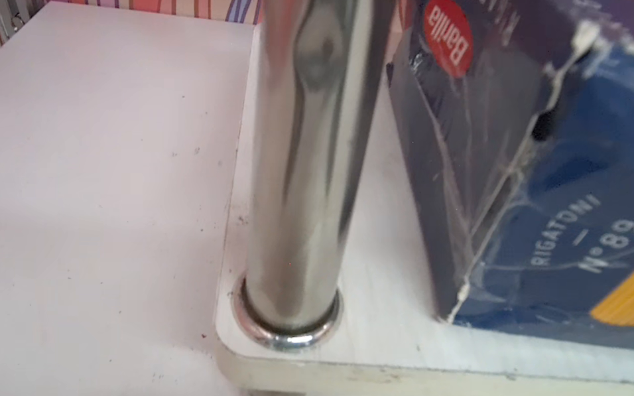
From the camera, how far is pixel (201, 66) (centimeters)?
35.2 cm
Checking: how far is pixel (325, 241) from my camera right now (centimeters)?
10.1 cm
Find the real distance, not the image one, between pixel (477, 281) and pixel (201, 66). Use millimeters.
294 mm
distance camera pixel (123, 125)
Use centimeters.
28.4 cm
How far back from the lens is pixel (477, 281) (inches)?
4.5 in
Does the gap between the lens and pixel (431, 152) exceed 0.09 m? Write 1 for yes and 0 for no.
1
